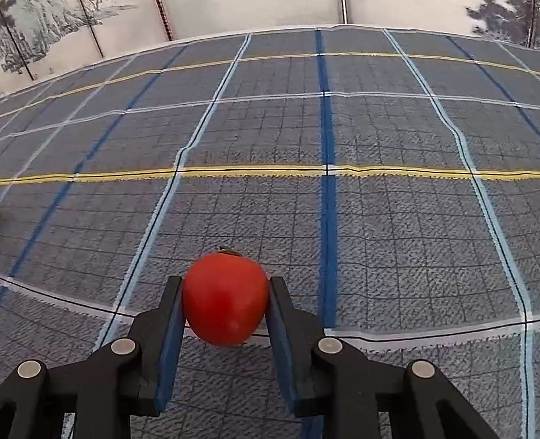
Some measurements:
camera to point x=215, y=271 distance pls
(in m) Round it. Somewhere near 0.11 m.
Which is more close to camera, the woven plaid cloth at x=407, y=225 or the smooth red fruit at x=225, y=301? I'd say the smooth red fruit.
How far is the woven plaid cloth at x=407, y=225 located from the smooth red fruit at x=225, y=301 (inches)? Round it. I'd say 4 in.
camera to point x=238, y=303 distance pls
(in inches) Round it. Roughly 4 in.
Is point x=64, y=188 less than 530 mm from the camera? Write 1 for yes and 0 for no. 1
